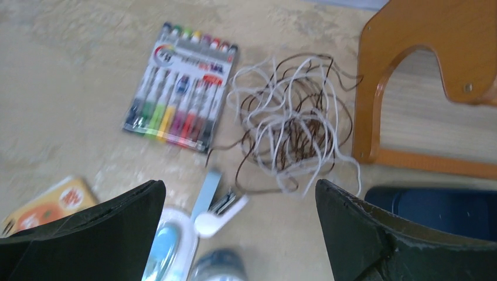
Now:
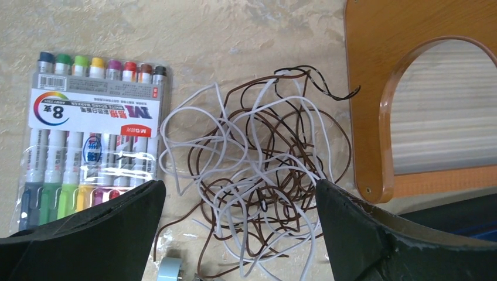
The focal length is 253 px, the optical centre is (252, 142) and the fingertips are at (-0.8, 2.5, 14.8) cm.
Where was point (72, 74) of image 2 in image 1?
[181, 38]
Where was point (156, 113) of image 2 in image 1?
[227, 72]
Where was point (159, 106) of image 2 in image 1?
[230, 69]
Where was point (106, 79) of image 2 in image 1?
[200, 45]
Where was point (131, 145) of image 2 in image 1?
[206, 88]
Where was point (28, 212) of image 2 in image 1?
[132, 117]
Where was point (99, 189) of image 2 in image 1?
[180, 111]
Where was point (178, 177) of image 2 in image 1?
[237, 111]
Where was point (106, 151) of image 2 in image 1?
[190, 88]
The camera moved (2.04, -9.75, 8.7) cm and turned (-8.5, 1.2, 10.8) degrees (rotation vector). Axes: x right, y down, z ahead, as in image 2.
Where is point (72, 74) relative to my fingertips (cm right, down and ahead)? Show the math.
Match in image 1: (181, 38)
Lens distortion: small
With the camera's turn undone = (181, 38) rotated by (8.5, -1.2, -10.8) degrees = (146, 8)
Parallax in x = 146 − 72 = 74 px
Pixels from centre = 146 − 252 = -106 px
Depth = (focal length × move right − pixels from centre × move ahead) / parallax = (253 × 2.04 − (-106) × 8.7) / 74 = (516.12 − (-922.2)) / 74 = 1438.32 / 74 = 19.4 cm
Right of the camera = (x − centre x) × depth / focal length = (72 − 252) × 19.4 / 253 = -13.8 cm
Down from the camera = (y − centre y) × depth / focal length = (74 − 142) × 19.4 / 253 = -5.2 cm
From the fingertips = (right, down, depth) − fingertips = (-13.8, -5.2, 19.4) − (-0.8, 2.5, 14.8) = (-13.0, -7.7, 4.6) cm
Is that point where the fingertips would close? no
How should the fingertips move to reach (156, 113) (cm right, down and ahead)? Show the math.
Match in image 1: (227, 72)
Lens distortion: small
With the camera's turn undone = (227, 72) rotated by (8.5, -1.2, -10.8) degrees = (203, 36)
Parallax in y = 36 − 113 = -77 px
Pixels from centre = 36 − 142 = -106 px
Depth = (focal length × move down − pixels from centre × move ahead) / parallax = (253 × (-9.75) − (-106) × 8.7) / (-77) = (-2466.75 − (-922.2)) / (-77) = -1544.55 / (-77) = 20.1 cm
Right of the camera = (x − centre x) × depth / focal length = (156 − 252) × 20.1 / 253 = -7.6 cm
Down from the camera = (y − centre y) × depth / focal length = (113 − 142) × 20.1 / 253 = -2.3 cm
From the fingertips = (right, down, depth) − fingertips = (-7.6, -2.3, 20.1) − (-0.8, 2.5, 14.8) = (-6.8, -4.8, 5.3) cm
Is that point where the fingertips would close? no
